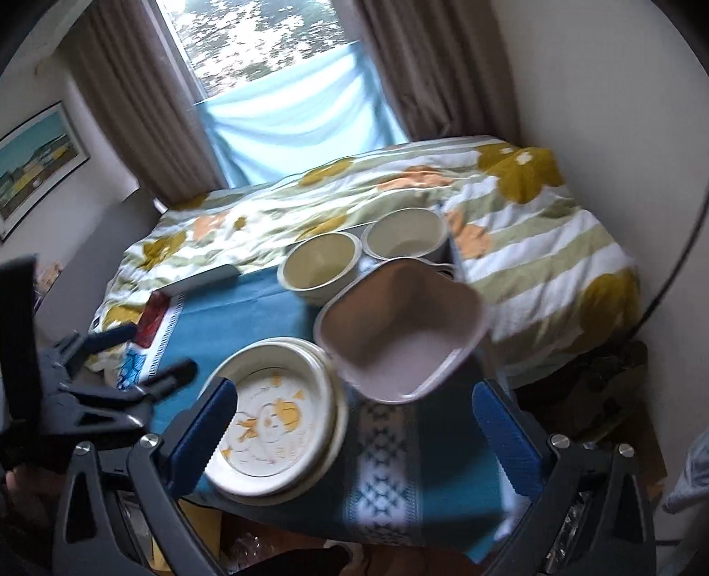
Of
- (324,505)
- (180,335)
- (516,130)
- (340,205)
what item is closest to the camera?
(324,505)

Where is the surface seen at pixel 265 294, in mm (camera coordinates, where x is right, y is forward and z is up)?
(-149, 451, -10)

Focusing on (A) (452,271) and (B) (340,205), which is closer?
(A) (452,271)

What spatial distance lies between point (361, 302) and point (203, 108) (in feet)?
5.383

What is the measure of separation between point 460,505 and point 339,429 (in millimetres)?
135

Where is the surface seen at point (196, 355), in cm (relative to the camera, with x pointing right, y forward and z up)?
(-26.9, 40.9, -11.1)

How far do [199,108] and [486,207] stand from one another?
1.587 metres

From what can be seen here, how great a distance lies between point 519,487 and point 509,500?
174 mm

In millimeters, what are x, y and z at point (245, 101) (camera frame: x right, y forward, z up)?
(-604, 1214, 1050)

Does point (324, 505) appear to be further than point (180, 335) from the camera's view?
No

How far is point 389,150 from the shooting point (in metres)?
1.093

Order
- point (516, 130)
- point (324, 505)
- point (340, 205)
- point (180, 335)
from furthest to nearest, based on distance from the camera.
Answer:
point (516, 130)
point (340, 205)
point (180, 335)
point (324, 505)

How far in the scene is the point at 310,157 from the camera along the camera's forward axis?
1458 millimetres

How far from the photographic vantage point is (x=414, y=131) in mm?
1311

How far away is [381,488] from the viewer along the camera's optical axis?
0.684 ft

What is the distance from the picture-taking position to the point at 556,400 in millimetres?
639

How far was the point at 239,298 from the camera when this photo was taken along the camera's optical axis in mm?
467

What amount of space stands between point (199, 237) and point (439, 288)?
119.5 centimetres

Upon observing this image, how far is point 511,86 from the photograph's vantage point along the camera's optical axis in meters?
0.971

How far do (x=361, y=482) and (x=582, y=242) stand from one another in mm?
686

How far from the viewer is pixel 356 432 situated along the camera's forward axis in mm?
256

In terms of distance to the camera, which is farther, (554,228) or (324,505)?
(554,228)

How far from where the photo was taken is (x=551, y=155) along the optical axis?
609mm
